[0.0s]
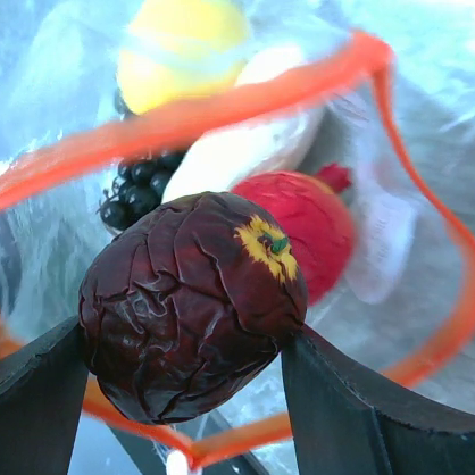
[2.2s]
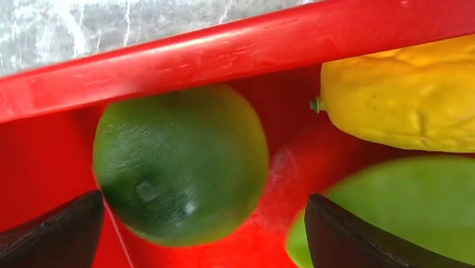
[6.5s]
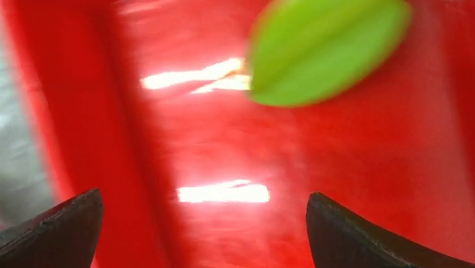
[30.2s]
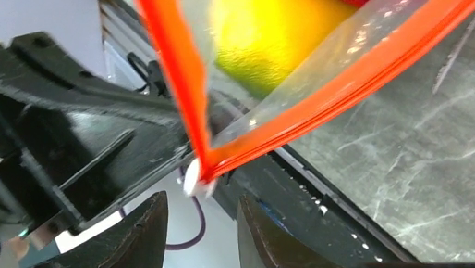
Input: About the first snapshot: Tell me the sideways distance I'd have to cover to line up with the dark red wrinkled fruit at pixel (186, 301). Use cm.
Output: 0.2 cm right
